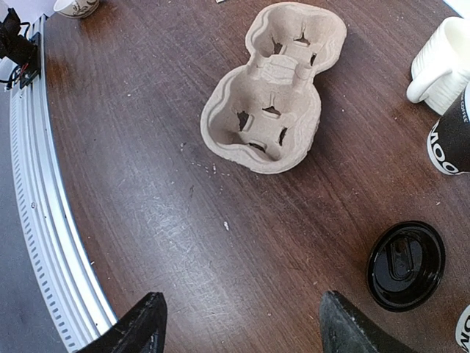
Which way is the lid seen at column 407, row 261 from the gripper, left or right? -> right
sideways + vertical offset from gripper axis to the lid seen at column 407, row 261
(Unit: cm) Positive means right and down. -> 16.6, 7.1
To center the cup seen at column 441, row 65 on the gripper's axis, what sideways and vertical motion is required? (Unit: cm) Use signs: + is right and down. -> 19.4, -11.6
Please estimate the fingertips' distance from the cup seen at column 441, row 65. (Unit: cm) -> 26.2
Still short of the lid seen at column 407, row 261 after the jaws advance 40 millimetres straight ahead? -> Yes.
